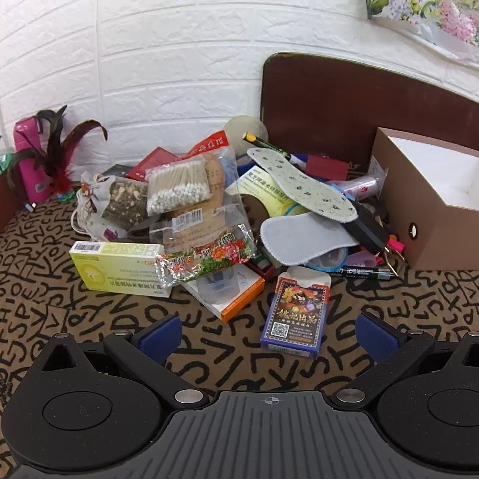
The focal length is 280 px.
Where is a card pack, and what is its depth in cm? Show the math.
Pixel: (293, 316)
Edge pixels: (271, 304), (326, 318)
Span in the image = sqrt((326 - 271)^2 + (318 - 304)^2) = 57 px
Actual span: about 6.1 cm
Depth = focal length * actual span / span in the image = 280 * 6.1 / 57 = 30.0 cm
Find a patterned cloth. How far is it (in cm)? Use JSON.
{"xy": [38, 313], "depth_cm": 25.8}
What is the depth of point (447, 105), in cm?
42.1
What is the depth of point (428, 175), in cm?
52.1
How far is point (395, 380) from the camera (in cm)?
6.5
